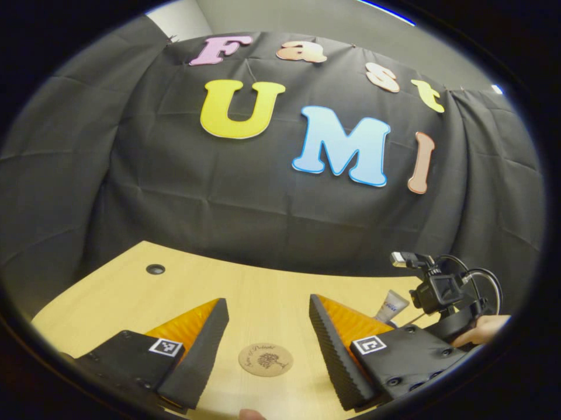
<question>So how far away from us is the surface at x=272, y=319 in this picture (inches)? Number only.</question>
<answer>13.6</answer>
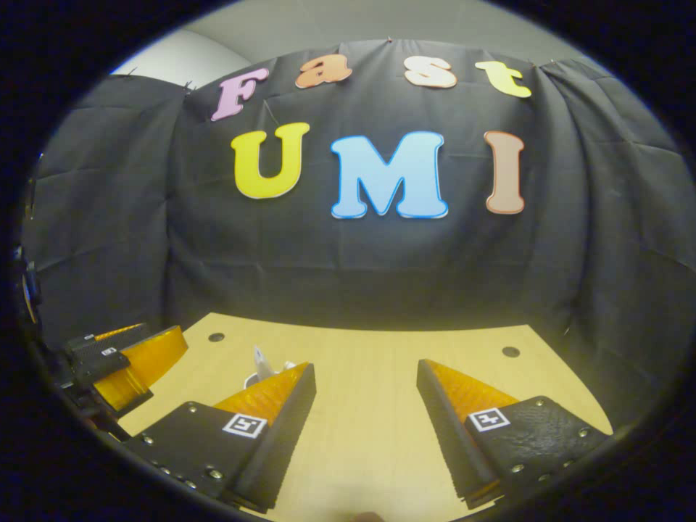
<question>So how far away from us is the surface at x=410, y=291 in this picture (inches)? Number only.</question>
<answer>26.4</answer>
